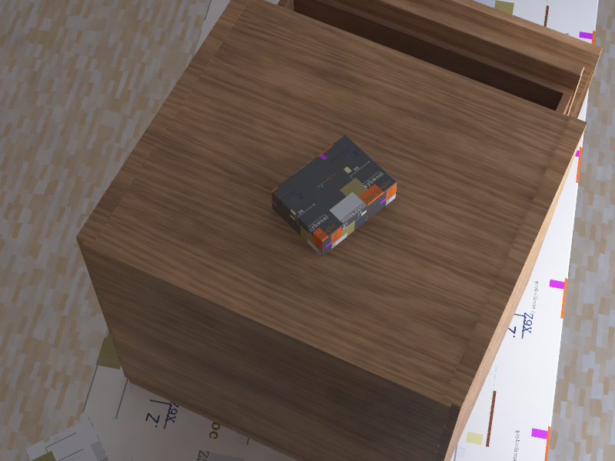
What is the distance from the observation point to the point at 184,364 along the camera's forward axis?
4.042ft

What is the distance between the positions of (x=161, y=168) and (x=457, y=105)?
29.0 centimetres

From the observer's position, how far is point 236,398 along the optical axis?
4.087 feet

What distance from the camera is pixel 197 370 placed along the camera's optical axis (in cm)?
122.8

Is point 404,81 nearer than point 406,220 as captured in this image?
No

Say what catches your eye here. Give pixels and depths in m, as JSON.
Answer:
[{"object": "box", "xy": [333, 194], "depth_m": 1.070}]

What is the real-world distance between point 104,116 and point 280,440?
1130mm

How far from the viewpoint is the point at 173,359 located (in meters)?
1.235

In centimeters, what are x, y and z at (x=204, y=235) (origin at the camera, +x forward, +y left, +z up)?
(108.4, 9.3, -0.5)

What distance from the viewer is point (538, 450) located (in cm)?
133.7

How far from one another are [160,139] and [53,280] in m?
1.036

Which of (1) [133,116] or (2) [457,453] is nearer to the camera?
(2) [457,453]

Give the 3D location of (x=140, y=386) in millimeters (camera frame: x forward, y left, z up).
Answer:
(1370, 191, -179)

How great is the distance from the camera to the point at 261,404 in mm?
1225

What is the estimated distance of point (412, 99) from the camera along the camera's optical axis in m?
1.156

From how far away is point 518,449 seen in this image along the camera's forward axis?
1.337 meters

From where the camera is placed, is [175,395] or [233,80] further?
[175,395]

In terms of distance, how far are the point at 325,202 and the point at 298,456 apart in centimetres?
37.1
